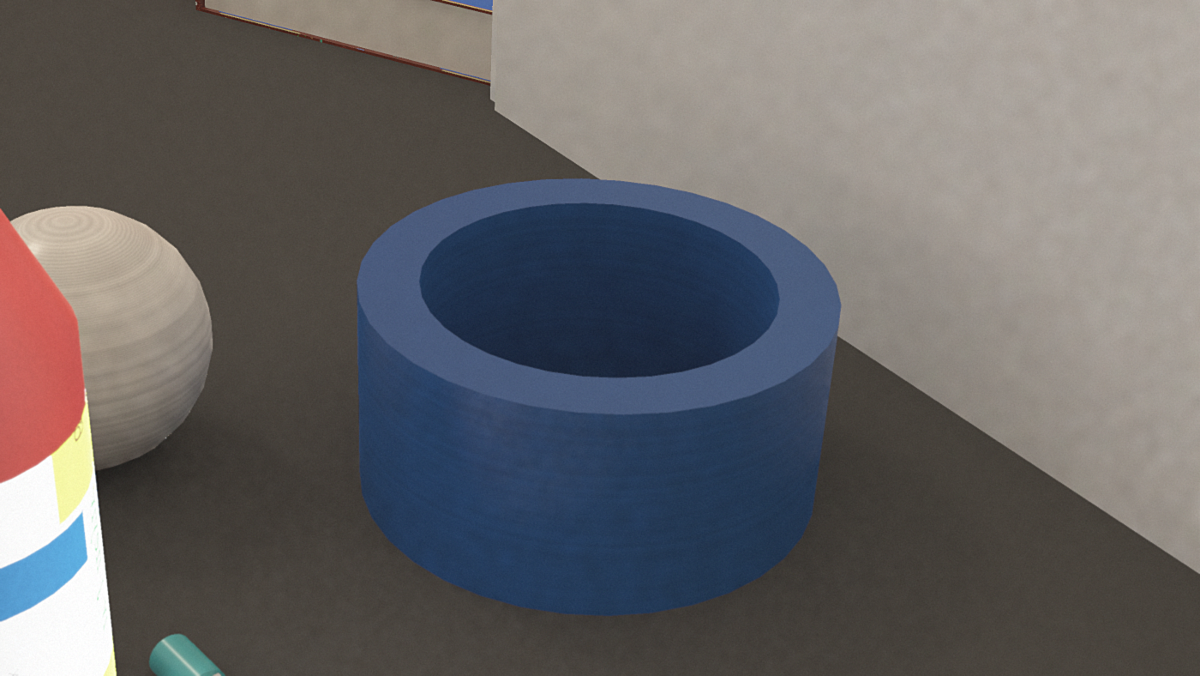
1. Quick check: width of the roll of tape in m?
0.097 meters
2. What depth does the camera see the roll of tape at in m?
0.338 meters
